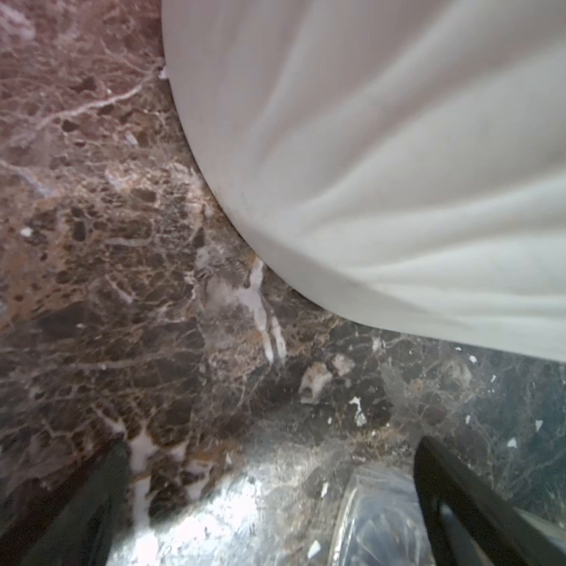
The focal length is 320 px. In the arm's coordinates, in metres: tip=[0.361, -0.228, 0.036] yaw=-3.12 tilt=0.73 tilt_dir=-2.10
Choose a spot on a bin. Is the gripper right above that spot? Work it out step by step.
Bin: pixel (461, 171)
Going straight down, the gripper lands at: (238, 432)
Error right in the picture ≈ -0.005 m, after correcting for the viewing angle (in raw pixels, the point is right of the landing spot)
Error up in the picture ≈ 0.055 m
Picture right, in the arm's axes = (cos(yaw), sin(yaw)) = (cos(-3.12), sin(-3.12)) = (-1.000, -0.022)
Picture up, in the arm's axes = (-sin(yaw), cos(yaw)) = (0.022, -1.000)
Move = error right · picture right + error up · picture up = -0.005 · (-1.000, -0.022) + 0.055 · (0.022, -1.000) = (0.006, -0.055) m
Goal = tip + move = (0.361, -0.228) + (0.006, -0.055) = (0.367, -0.283) m
Length of the move = √(0.006² + (-0.055)²) = 0.055 m
Lined up (within 0.02 m)? 0.055 ≥ 0.02, so no
